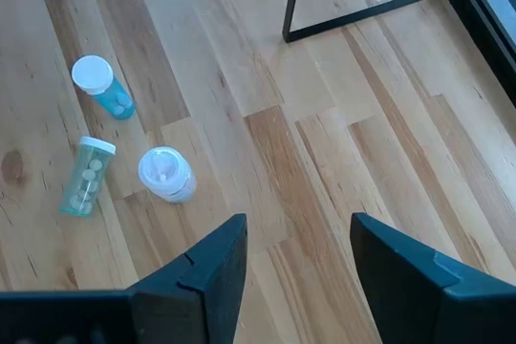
Query: Sorting the blue bottle located at (x=93, y=76) and the white bottle located at (x=167, y=177) by pixel row counted from the top, largest first, which ends up first in the list: the blue bottle located at (x=93, y=76) or the white bottle located at (x=167, y=177)?
Result: The white bottle.
Query: To set a cup down right next to the white bottle located at (x=167, y=177), which side of the image should it go on, left or right?
Result: Left.
Query: Viewing this photo on a small screen that starts at the top and scrolls down, which of the blue bottle located at (x=93, y=76) or the white bottle located at (x=167, y=177) comes into view last?
Result: The white bottle.
Query: If someone wants the gripper to back off from the blue bottle located at (x=93, y=76), which way, right or left, should they move it in the camera's view?
Result: Right.
Query: Are both of these false from the camera's view: 'the blue bottle located at (x=93, y=76) is left of the gripper' and 'the gripper is right of the blue bottle located at (x=93, y=76)'?
Result: No.
